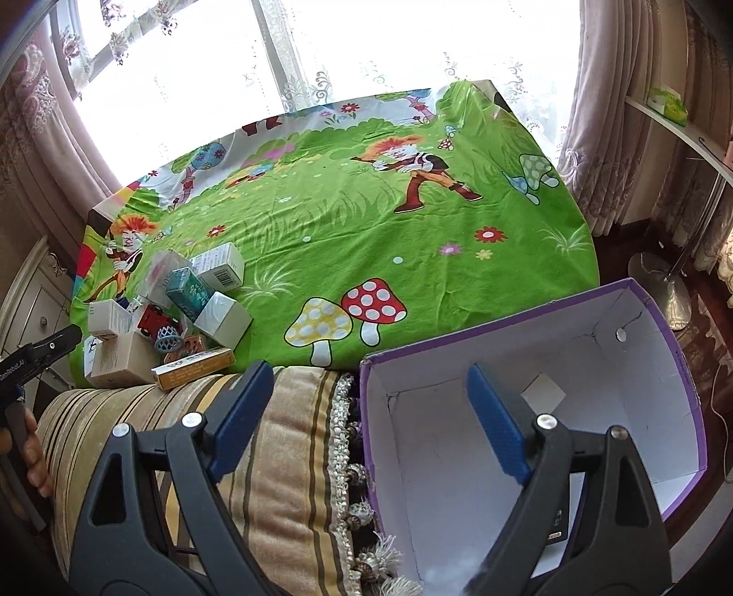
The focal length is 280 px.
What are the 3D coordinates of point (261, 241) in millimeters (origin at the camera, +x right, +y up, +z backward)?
(-147, 57, -355)

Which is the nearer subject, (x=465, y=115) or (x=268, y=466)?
(x=268, y=466)

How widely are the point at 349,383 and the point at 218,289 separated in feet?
0.656

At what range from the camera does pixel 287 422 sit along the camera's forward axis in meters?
0.161

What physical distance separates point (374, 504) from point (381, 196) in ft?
1.141

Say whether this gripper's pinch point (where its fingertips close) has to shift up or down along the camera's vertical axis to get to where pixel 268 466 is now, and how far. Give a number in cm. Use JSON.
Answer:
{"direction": "down", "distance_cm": 6.6}

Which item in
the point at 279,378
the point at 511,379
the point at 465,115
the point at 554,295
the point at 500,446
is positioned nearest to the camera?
the point at 500,446

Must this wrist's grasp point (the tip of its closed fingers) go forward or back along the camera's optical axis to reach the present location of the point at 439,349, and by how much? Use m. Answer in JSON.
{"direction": "forward", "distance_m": 0.097}

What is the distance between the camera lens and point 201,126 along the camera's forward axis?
2.030 feet

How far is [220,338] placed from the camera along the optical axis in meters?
0.237

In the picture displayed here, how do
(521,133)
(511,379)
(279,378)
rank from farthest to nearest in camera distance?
(521,133) → (511,379) → (279,378)

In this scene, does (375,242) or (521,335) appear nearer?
(521,335)

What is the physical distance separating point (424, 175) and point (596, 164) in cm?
75.8

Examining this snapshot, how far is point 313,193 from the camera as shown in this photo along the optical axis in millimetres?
410

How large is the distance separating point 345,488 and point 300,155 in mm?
572

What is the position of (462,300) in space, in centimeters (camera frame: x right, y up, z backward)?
(8.1, -1.4, -24.4)

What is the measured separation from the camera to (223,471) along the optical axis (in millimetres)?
60

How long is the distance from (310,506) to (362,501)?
0.051 meters

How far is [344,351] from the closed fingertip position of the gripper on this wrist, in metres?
0.110

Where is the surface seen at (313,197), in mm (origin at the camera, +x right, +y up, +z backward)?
(-87, 131, -404)

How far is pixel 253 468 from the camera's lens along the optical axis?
12.3cm

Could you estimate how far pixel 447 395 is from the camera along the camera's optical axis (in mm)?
287

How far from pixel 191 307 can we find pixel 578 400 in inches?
17.34

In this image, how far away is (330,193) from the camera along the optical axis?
15.87 inches

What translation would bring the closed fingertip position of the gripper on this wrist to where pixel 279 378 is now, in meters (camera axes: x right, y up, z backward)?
(-0.071, -0.035, -0.069)

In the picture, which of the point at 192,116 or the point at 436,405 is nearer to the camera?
the point at 436,405

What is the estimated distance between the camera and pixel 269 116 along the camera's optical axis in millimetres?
668
